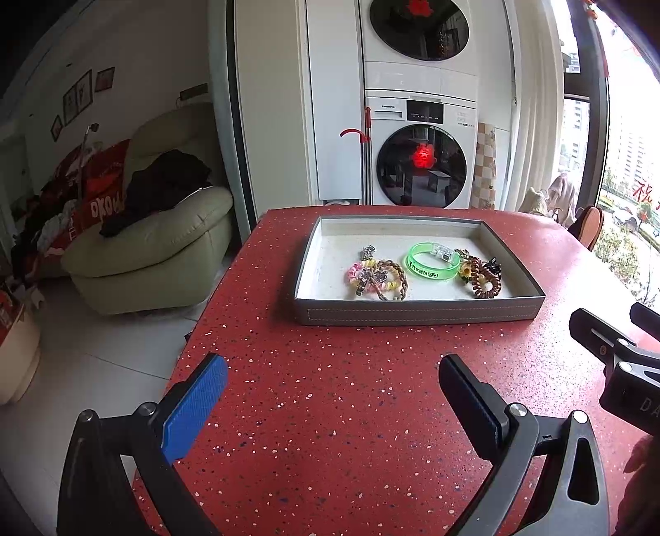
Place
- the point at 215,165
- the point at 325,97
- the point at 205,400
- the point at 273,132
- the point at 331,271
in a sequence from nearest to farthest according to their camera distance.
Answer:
the point at 205,400, the point at 331,271, the point at 273,132, the point at 325,97, the point at 215,165

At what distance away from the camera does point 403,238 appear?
0.400 metres

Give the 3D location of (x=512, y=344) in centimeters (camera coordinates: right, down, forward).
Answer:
(19.0, 6.7, 21.5)

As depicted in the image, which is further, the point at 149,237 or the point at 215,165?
the point at 215,165

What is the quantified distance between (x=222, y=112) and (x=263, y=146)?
0.250m

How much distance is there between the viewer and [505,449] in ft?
0.154

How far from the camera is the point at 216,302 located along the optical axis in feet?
0.997

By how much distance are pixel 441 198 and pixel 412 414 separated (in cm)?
131.8

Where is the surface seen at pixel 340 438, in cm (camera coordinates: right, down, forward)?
(0.6, 11.7, 16.5)

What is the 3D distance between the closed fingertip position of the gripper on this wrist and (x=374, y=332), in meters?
0.128

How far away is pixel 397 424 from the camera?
170 mm

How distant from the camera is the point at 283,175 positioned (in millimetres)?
970

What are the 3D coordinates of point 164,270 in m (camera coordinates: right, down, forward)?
(-0.648, -0.045, 0.829)

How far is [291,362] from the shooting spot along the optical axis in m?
0.227

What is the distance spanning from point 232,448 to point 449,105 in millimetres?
1422

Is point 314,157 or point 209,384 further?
point 314,157

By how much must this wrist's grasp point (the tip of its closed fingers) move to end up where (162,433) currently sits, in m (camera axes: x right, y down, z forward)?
(-0.051, 0.011, -0.077)

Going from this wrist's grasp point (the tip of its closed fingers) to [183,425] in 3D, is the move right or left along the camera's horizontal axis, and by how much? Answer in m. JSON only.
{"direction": "left", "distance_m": 0.050}

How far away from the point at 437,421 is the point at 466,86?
4.604 ft

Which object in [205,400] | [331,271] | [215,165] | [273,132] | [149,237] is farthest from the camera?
[215,165]

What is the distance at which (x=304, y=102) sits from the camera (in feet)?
2.631

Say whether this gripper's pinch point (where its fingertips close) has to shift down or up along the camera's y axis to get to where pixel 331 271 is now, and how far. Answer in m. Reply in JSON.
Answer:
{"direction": "up", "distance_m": 0.048}

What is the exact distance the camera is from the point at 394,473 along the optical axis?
0.138 meters

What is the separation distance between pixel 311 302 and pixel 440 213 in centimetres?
39.5

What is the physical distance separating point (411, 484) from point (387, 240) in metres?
0.340

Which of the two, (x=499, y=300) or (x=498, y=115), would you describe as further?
(x=498, y=115)

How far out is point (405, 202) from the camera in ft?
4.197
